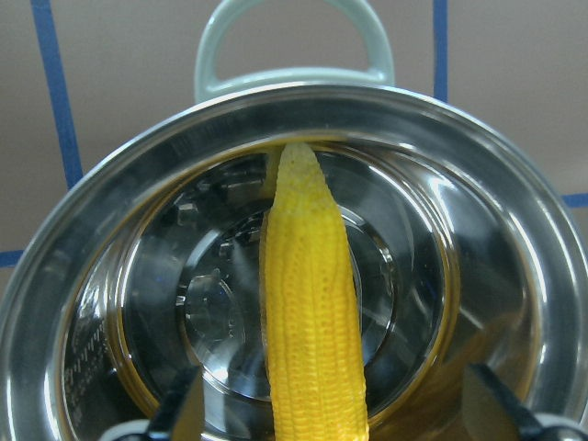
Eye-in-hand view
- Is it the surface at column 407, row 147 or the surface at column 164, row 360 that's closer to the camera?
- The surface at column 407, row 147
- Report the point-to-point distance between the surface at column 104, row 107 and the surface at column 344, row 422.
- 223 mm
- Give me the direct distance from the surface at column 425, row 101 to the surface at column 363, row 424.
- 171 mm
